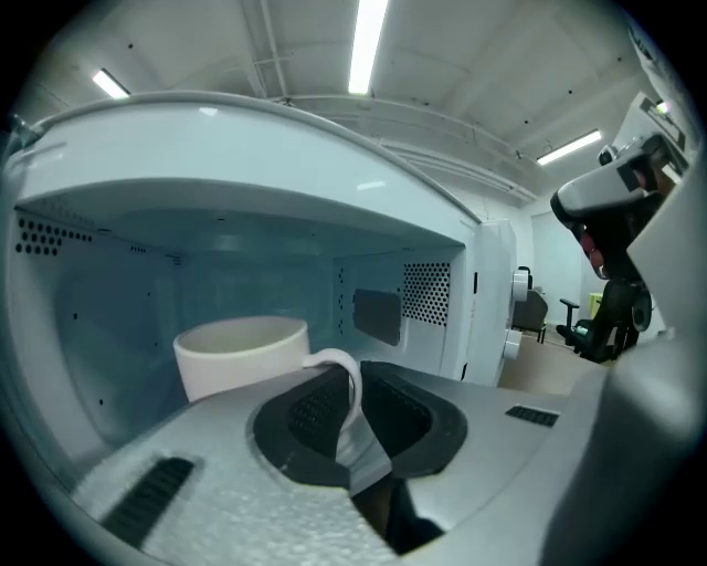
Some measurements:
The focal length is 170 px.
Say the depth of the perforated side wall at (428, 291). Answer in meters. 0.171 m
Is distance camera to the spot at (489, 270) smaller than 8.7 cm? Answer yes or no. no
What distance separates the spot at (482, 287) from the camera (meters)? 0.151 m
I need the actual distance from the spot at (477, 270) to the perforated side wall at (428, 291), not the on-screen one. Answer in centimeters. 5.8 cm
